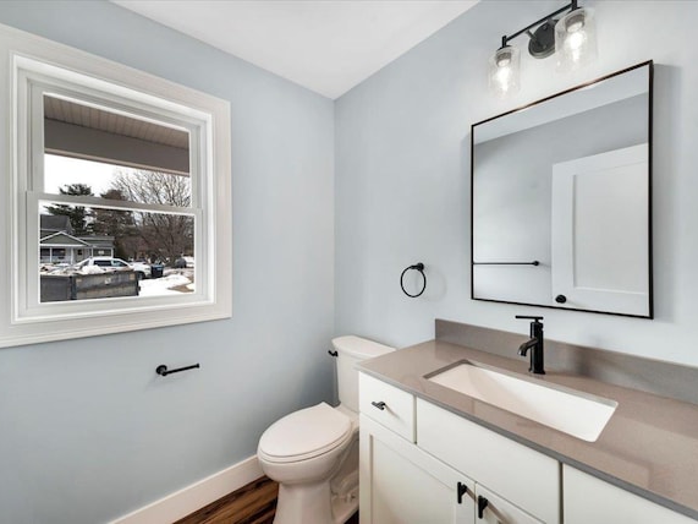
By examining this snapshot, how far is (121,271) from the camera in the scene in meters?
1.44

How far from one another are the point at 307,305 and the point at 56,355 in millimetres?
1244

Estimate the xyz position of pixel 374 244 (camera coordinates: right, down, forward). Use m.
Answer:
(0.16, -0.11, 1.86)

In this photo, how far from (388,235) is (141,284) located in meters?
1.37

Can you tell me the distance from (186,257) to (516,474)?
170 cm

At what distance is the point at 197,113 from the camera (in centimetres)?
157

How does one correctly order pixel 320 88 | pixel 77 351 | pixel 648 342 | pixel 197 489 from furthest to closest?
pixel 320 88 > pixel 197 489 > pixel 77 351 > pixel 648 342

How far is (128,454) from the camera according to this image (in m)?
1.35

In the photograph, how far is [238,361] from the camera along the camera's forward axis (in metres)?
1.70

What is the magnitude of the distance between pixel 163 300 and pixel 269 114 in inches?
49.4

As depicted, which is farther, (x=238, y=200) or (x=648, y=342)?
(x=238, y=200)

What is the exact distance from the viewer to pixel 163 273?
5.13 ft

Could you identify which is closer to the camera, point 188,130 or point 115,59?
point 115,59

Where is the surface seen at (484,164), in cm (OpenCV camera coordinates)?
(61, -44, 134)

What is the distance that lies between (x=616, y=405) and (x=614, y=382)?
170 millimetres

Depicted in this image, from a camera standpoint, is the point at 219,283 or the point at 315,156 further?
the point at 315,156

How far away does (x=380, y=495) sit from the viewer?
112 cm

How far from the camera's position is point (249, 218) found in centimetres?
174

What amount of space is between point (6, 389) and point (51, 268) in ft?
1.61

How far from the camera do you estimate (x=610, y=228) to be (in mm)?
1028

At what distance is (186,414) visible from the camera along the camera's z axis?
4.95 feet

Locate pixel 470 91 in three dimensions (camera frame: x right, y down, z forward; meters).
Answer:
(0.56, -0.80, 1.40)

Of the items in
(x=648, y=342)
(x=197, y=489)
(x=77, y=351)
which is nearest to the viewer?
(x=648, y=342)
